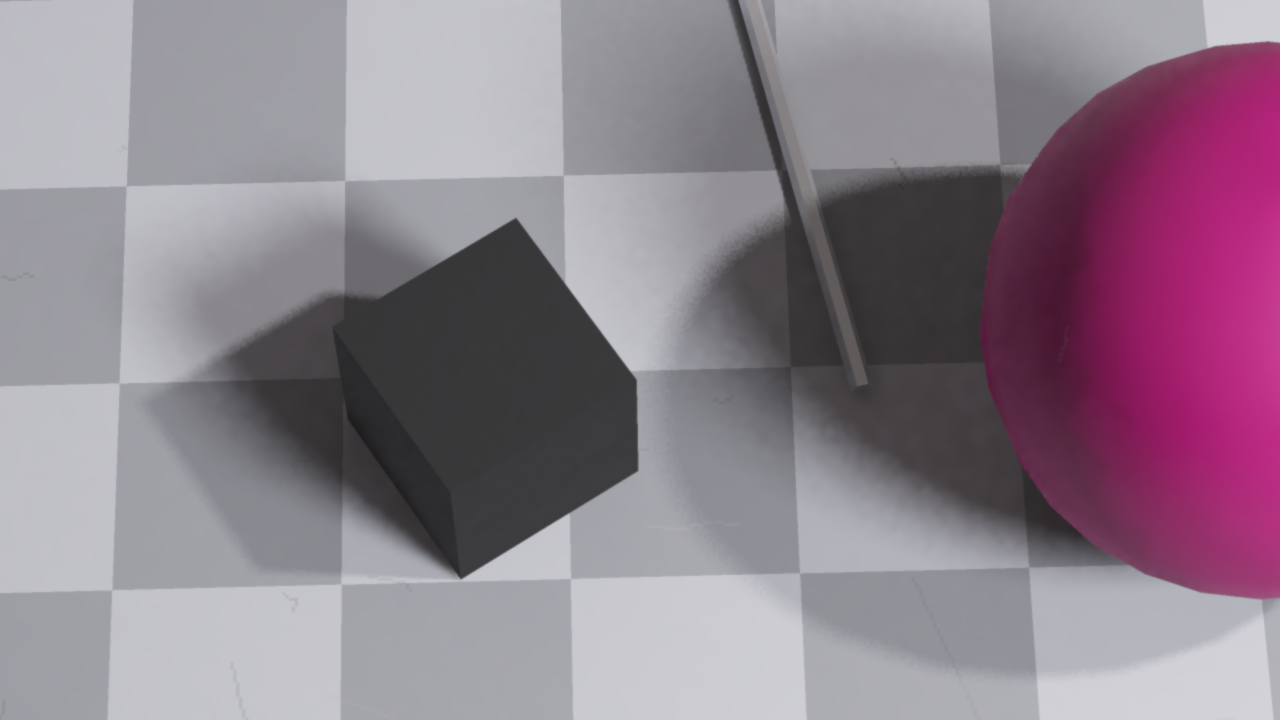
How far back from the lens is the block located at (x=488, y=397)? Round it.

around 0.54 meters

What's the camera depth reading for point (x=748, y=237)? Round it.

around 0.59 meters

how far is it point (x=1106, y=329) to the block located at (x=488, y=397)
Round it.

around 0.09 meters

